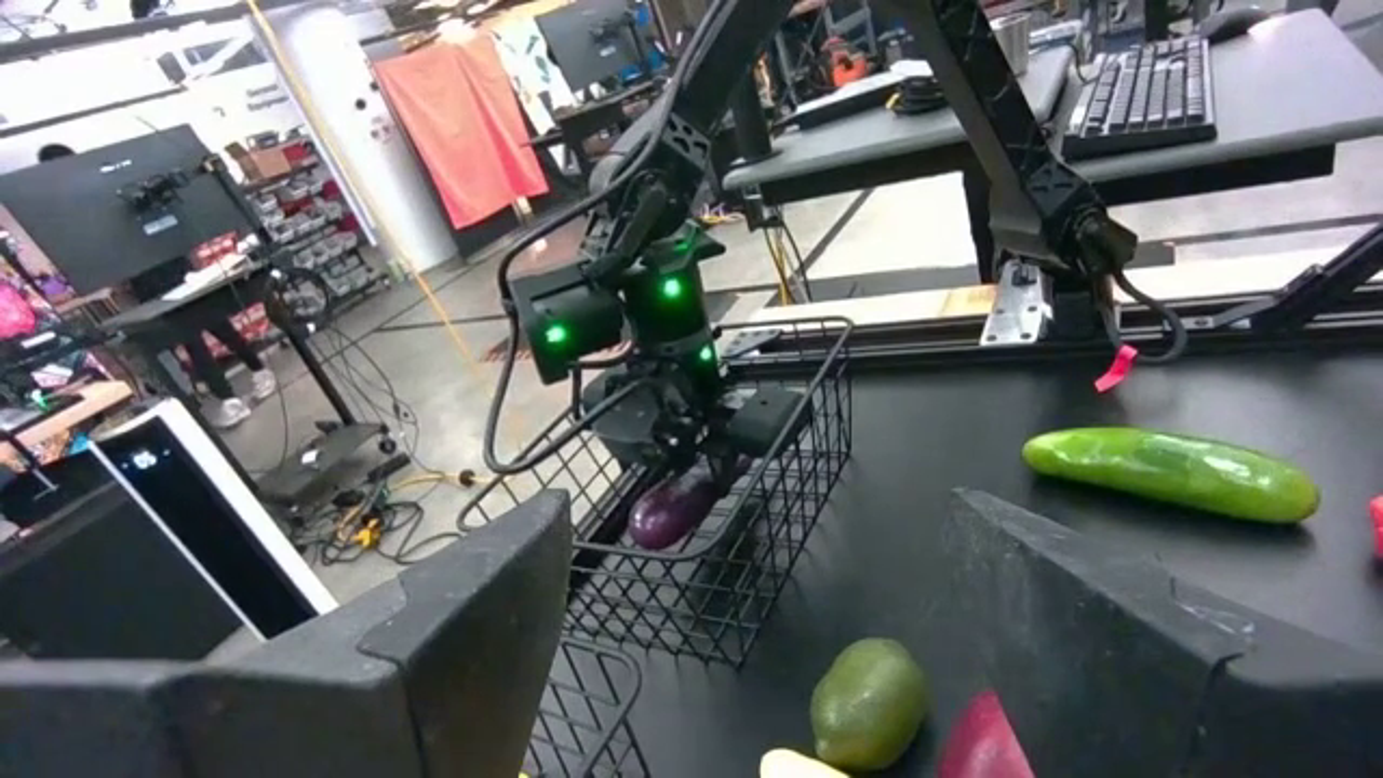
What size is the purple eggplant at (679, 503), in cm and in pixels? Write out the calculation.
Actual size ≈ 7.9 cm
Edges: (631, 536), (713, 481)
Size in pixels = √((713 - 631)² + (536 - 481)²) = 99 px
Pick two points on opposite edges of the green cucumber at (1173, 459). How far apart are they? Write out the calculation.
Actual size ≈ 4.3 cm
Edges: (1165, 499), (1179, 436)
Size in pixels = √((1179 - 1165)² + (499 - 436)²) = 65 px
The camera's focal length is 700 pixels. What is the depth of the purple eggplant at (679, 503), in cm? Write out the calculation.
Distance = focal length × actual size / size in pixels = 700 × 7.9 / 99 = 55.9 cm
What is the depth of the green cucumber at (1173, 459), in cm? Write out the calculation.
Distance = focal length × actual size / size in pixels = 700 × 4.3 / 65 = 46.3 cm
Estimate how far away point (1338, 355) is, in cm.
52.0
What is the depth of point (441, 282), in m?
5.797
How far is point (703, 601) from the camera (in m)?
0.520
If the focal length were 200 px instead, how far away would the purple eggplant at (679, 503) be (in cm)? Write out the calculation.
Distance = focal length × actual size / size in pixels = 200 × 7.9 / 99 = 16.0 cm
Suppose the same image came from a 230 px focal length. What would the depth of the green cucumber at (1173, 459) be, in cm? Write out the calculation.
Distance = focal length × actual size / size in pixels = 230 × 4.3 / 65 = 15.2 cm
